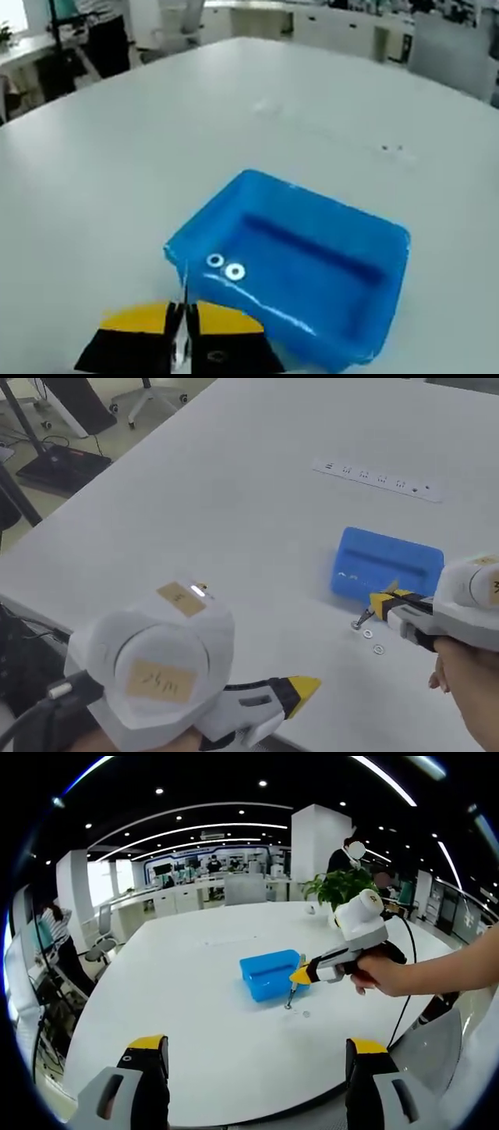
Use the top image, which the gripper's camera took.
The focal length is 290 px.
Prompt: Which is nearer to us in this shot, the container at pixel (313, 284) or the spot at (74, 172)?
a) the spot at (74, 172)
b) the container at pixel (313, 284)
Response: b) the container at pixel (313, 284)

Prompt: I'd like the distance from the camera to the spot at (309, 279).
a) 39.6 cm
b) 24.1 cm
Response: b) 24.1 cm

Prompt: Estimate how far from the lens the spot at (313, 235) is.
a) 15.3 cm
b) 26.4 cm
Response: b) 26.4 cm

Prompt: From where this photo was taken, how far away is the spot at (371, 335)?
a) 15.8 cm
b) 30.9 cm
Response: a) 15.8 cm

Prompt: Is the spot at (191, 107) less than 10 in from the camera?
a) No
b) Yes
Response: a) No

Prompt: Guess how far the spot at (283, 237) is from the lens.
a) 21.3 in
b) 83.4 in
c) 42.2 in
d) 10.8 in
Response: d) 10.8 in

